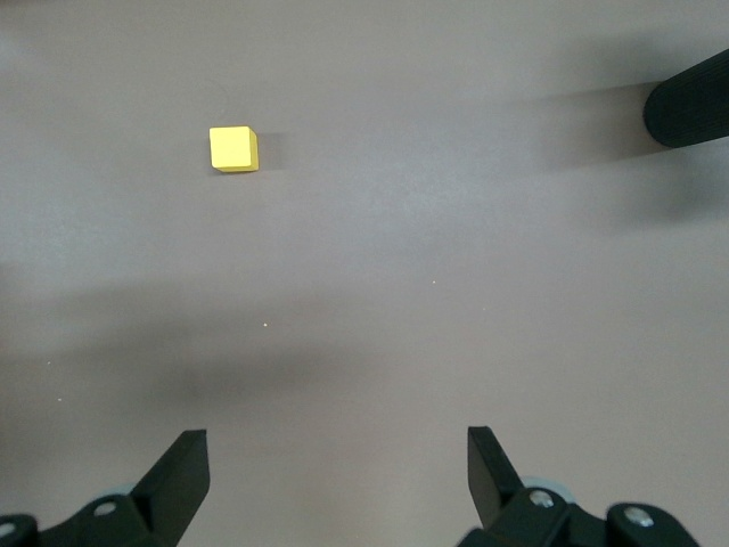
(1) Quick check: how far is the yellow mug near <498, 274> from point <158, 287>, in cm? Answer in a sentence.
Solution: I don't see any yellow mug in this image.
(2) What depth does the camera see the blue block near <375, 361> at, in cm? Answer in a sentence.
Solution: This photo doesn't show any blue block.
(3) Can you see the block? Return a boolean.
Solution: true
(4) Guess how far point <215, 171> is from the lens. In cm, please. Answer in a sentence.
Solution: From the viewpoint of this photo, point <215, 171> is 60.0 centimetres away.
